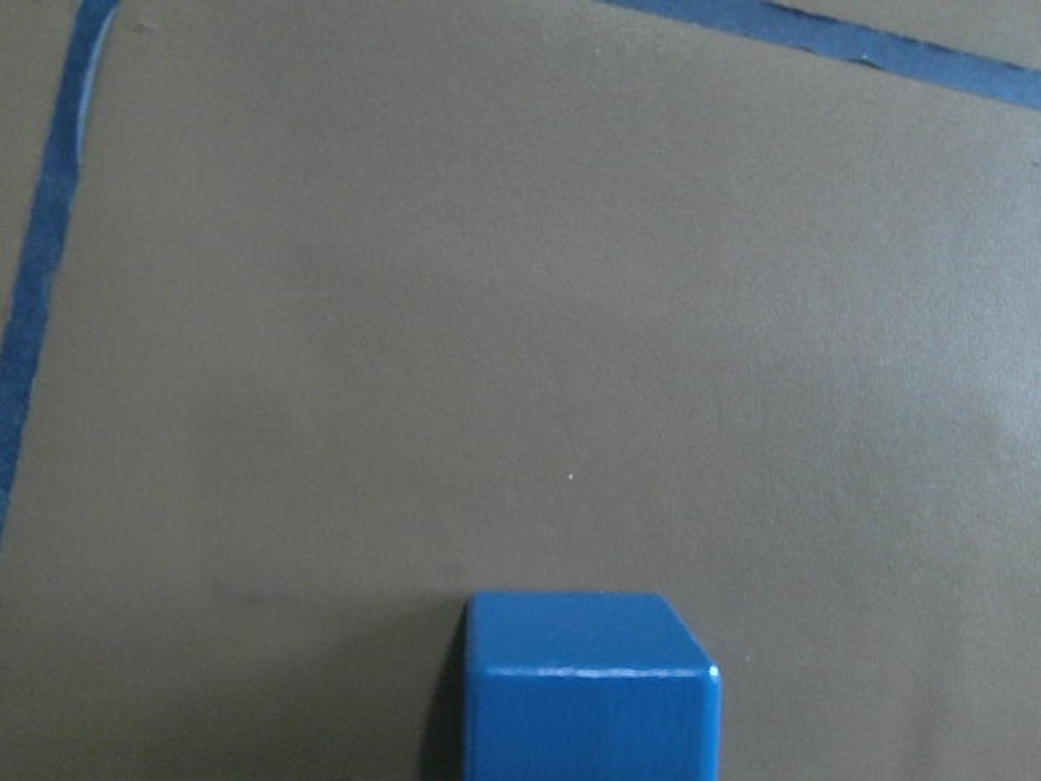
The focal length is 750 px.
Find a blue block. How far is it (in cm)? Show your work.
Location: (591, 687)
Edges: (466, 686), (721, 686)
Size in pixels = 721 − 466 = 255 px
Real size ≈ 4.9 cm
Distance from the camera = focal length × real size / size in pixels = 750 × 4.9 / 255 = 14.4 cm
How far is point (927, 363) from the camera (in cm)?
19.7
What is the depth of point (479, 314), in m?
0.190
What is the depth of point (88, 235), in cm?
18.4
